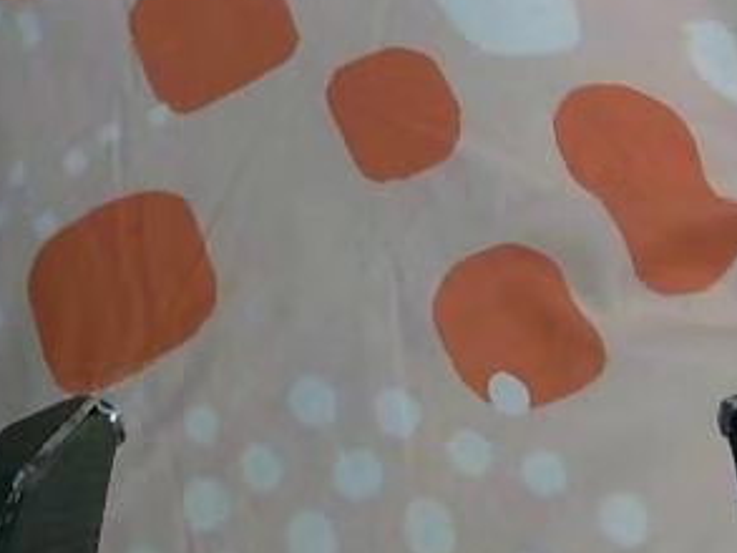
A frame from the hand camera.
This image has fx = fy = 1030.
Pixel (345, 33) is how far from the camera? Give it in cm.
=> 33.2 cm.
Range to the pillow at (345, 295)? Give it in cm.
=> 29.1 cm.
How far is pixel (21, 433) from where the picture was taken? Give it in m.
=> 0.096 m.
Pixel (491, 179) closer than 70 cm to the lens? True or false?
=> True.
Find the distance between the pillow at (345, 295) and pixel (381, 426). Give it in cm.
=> 4.0 cm.
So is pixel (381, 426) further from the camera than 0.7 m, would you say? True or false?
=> False.
